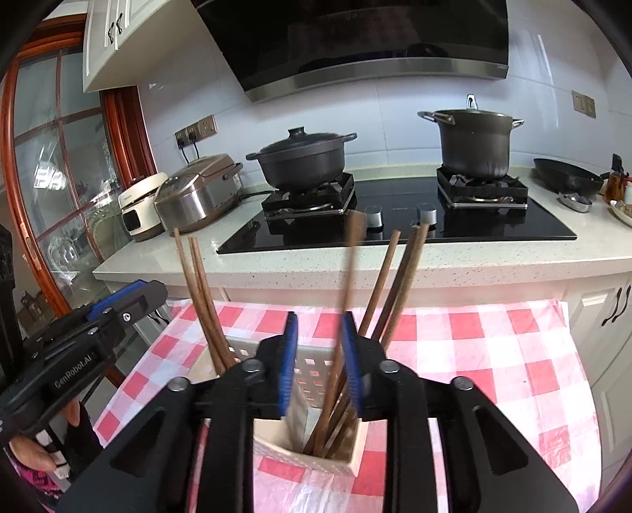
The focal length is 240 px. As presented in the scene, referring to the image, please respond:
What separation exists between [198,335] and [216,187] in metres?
0.509

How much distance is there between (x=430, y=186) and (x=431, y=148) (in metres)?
0.228

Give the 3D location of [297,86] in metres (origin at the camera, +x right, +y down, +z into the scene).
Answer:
(-0.065, -0.576, 0.652)

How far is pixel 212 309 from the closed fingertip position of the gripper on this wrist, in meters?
0.126

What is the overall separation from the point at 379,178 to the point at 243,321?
0.664 metres

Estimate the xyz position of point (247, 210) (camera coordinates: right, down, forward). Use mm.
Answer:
(-237, -170, 786)

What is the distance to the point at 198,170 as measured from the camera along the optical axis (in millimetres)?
677

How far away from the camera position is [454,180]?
1.557 ft

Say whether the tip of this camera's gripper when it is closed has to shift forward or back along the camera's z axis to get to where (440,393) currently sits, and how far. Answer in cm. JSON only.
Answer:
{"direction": "back", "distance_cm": 5.9}

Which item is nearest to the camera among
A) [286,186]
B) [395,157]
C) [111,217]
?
[286,186]

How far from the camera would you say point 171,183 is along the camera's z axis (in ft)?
2.185

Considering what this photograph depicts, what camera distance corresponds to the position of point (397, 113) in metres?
0.701

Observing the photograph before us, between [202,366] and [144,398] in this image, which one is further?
[144,398]

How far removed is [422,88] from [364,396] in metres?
0.909

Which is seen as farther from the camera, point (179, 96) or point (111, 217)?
point (111, 217)

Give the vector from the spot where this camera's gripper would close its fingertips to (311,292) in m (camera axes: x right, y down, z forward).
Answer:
(-0.012, 0.019, 0.297)

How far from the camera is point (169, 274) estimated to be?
0.510m

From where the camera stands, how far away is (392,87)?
65.2cm

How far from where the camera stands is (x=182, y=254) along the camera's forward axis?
205 mm

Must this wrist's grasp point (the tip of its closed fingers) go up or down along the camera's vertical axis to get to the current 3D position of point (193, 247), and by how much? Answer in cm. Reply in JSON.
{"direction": "up", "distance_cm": 4.9}

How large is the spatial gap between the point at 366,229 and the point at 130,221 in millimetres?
929

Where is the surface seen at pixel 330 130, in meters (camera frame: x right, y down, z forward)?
(0.048, -0.474, 0.795)

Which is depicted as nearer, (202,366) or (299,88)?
(202,366)

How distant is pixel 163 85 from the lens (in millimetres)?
791

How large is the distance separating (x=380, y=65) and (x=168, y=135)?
103.0 cm

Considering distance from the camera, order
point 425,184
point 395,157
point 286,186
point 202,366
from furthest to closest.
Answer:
point 395,157
point 425,184
point 286,186
point 202,366

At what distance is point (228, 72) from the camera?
72.8 centimetres
